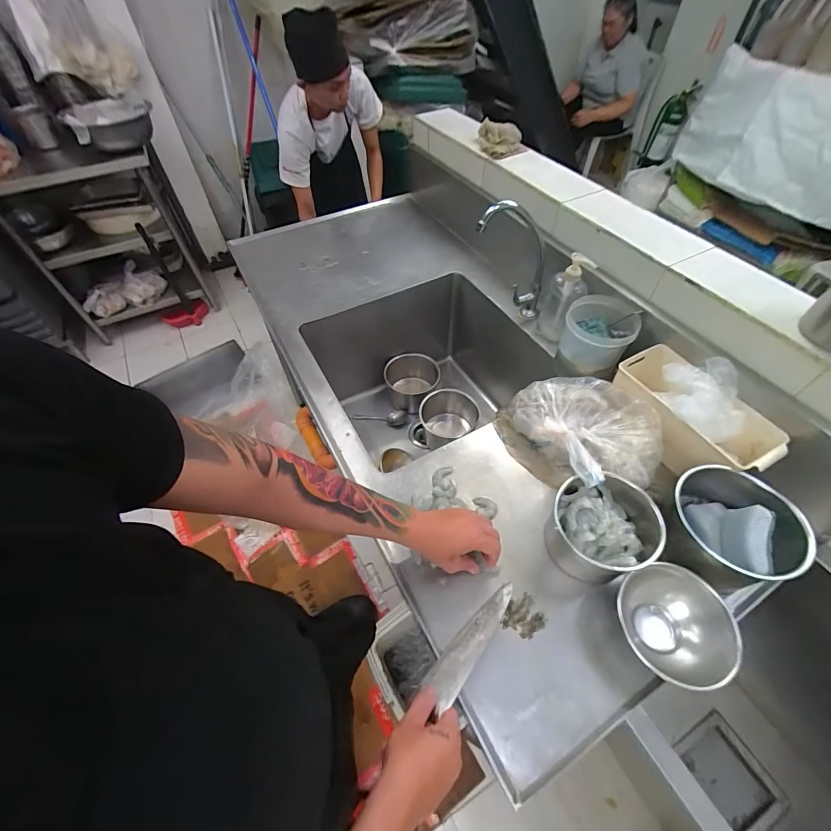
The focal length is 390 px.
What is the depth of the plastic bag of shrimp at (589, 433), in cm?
74.7
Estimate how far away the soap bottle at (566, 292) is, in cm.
94.5
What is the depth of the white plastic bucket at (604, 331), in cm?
86.7
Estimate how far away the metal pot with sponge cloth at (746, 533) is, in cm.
62.0
